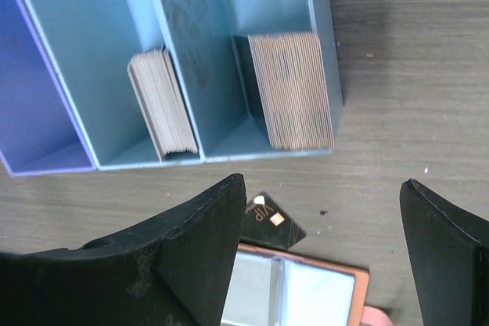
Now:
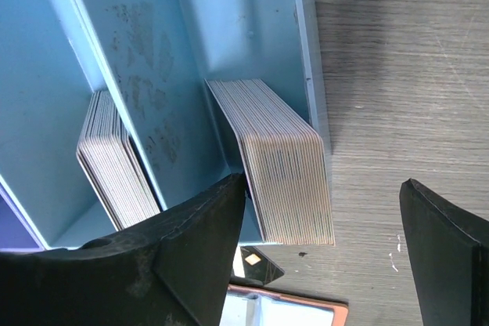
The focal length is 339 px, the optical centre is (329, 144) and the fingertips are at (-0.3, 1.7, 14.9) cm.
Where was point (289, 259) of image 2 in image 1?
[310, 219]
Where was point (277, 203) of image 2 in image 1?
[283, 108]
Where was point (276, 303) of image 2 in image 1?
[299, 267]
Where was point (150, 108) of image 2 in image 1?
[186, 34]
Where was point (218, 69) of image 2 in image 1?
[246, 26]
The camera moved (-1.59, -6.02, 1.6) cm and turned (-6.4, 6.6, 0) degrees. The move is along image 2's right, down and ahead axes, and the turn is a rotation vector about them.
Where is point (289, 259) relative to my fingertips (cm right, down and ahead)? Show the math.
Same point in image 1: (310, 219)
Lens distortion: small
With the camera's turn undone = (310, 219) rotated by (6.4, -6.6, 0) degrees = (271, 181)
Shift in y = 181 - 259 = -78 px
Pixels from centre = 181 - 144 = 37 px
Depth = (focal length * move down - pixels from centre * move ahead) / shift = (339 * (-6.02) - 37 * 1.6) / (-78) = (-2040.78 - 59.2) / (-78) = -2099.98 / (-78) = 26.9 cm
Right of the camera = (x - centre x) * depth / focal length = (289 - 329) * 26.9 / 339 = -3.2 cm
Down from the camera = (y - centre y) * depth / focal length = (259 - 144) * 26.9 / 339 = 9.1 cm
From the fingertips = (right, down, depth) - fingertips = (-3.2, 9.1, 26.9) - (-0.3, 1.7, 14.9) = (-2.9, 7.4, 12.0) cm
Would closing now pinch that exact spot? no
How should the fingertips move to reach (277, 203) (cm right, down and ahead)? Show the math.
Same point in image 1: (283, 108)
Lens distortion: small
With the camera's turn undone = (283, 108) rotated by (6.4, -6.6, 0) degrees = (241, 68)
Shift in y = 68 - 203 = -135 px
Pixels from centre = 68 - 144 = -76 px
Depth = (focal length * move down - pixels from centre * move ahead) / shift = (339 * (-6.02) - (-76) * 1.6) / (-135) = (-2040.78 - (-121.6)) / (-135) = -1919.18 / (-135) = 14.2 cm
Right of the camera = (x - centre x) * depth / focal length = (277 - 329) * 14.2 / 339 = -2.2 cm
Down from the camera = (y - centre y) * depth / focal length = (203 - 144) * 14.2 / 339 = 2.5 cm
From the fingertips = (right, down, depth) - fingertips = (-2.2, 2.5, 14.2) - (-0.3, 1.7, 14.9) = (-1.9, 0.8, -0.7) cm
Would closing now pinch that exact spot? yes
